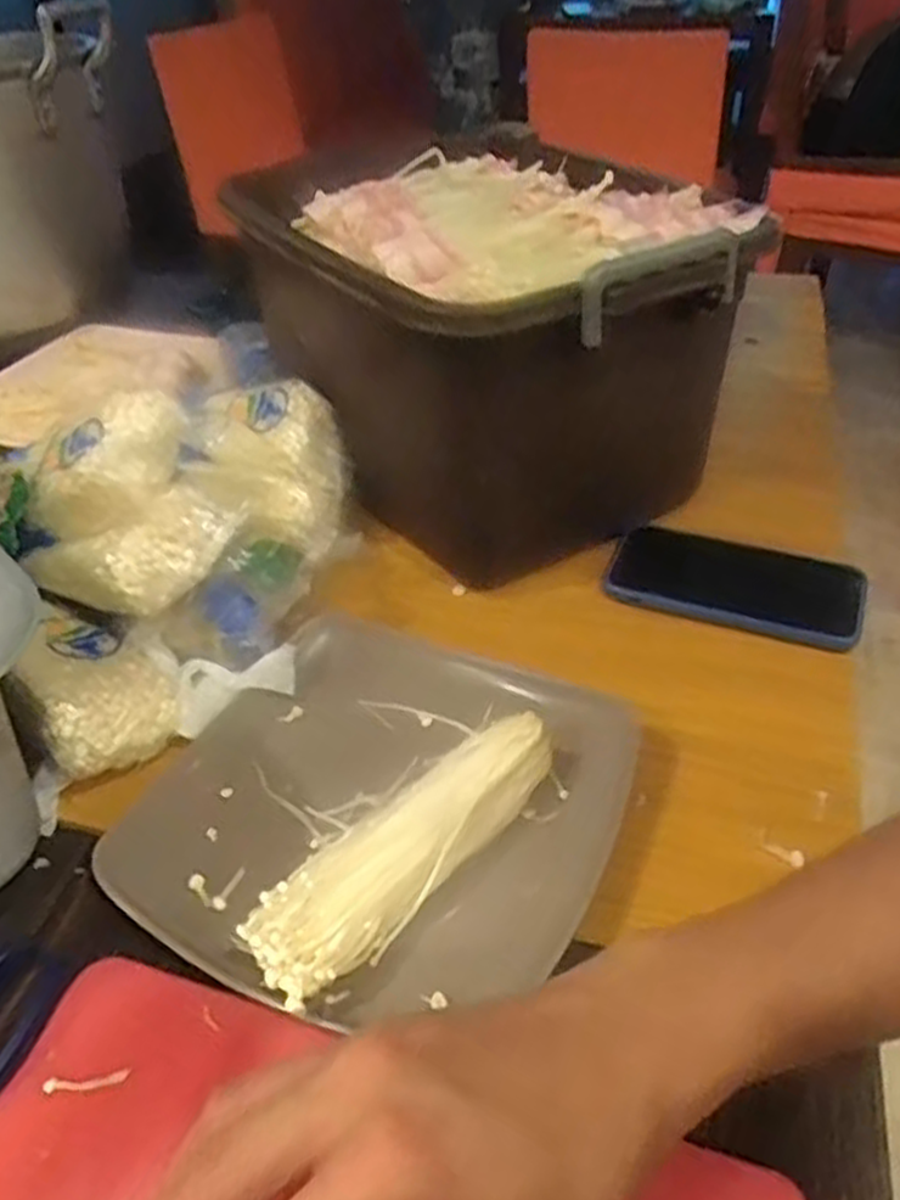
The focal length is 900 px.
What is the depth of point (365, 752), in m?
0.40
